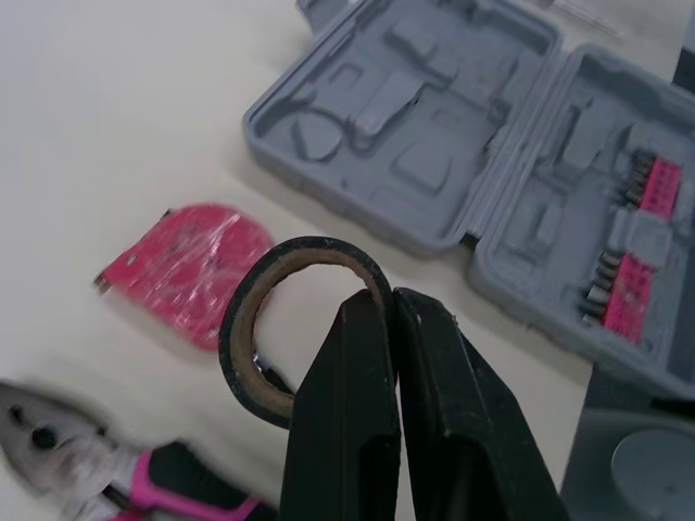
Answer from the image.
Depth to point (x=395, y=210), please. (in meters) 0.214m
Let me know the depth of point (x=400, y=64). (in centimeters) 25.2cm
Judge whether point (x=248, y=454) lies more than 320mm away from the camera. no
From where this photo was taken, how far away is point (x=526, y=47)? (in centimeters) 28.3cm
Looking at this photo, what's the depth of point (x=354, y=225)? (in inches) 8.3in
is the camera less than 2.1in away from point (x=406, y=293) no
